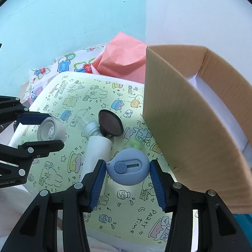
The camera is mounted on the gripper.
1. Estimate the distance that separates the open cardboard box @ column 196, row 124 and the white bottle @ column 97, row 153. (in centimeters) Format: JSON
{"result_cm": 16.3}
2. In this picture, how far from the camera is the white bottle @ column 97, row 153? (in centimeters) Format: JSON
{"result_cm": 20.3}
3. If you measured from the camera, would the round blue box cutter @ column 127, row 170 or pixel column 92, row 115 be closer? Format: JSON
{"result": "round blue box cutter @ column 127, row 170"}
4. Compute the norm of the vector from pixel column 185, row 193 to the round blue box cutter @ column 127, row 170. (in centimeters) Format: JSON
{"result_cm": 5.9}
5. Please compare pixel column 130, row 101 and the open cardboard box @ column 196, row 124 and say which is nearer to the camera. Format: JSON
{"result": "open cardboard box @ column 196, row 124"}
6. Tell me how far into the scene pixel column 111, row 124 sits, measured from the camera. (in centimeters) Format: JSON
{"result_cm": 23.5}
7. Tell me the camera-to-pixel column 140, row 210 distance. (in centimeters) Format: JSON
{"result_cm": 18.3}
